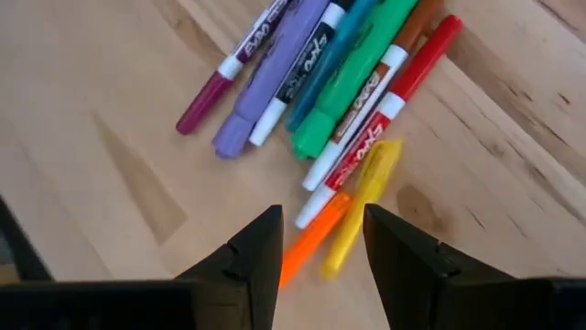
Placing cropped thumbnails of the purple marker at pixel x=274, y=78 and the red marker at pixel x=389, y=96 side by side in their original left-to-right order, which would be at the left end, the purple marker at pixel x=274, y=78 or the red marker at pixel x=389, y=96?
the purple marker
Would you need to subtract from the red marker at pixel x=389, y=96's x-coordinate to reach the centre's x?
yes
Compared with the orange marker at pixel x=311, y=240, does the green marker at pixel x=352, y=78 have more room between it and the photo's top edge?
no
